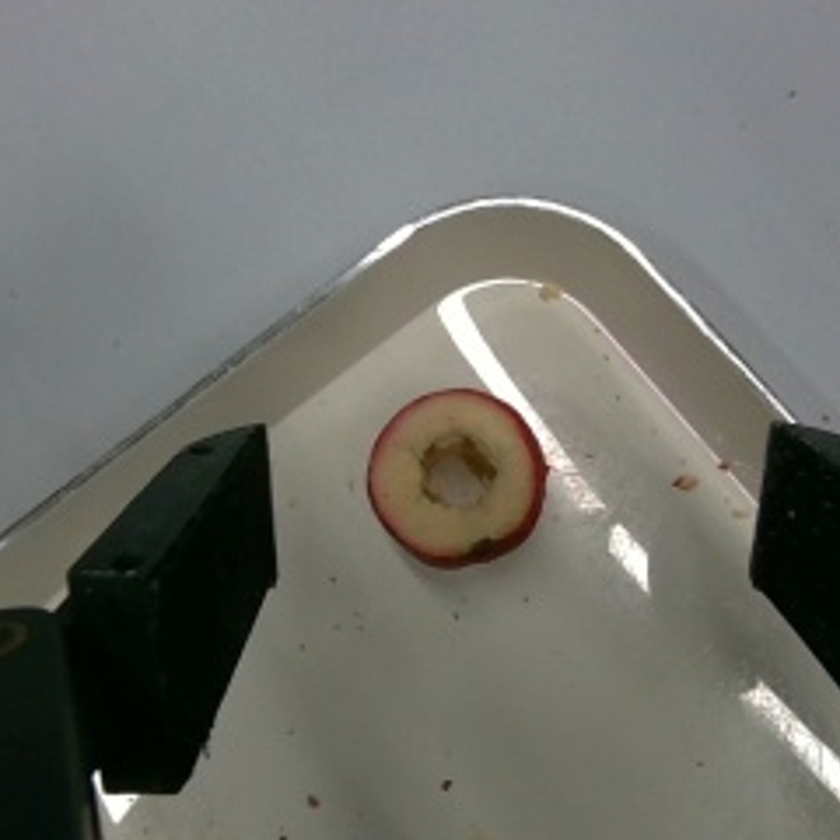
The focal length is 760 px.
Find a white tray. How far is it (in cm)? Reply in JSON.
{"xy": [565, 691], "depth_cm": 13.1}
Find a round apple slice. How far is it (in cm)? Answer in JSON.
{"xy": [456, 477], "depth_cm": 12.7}
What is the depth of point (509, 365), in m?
0.144
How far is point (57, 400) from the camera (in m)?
0.155
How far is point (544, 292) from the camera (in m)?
0.145
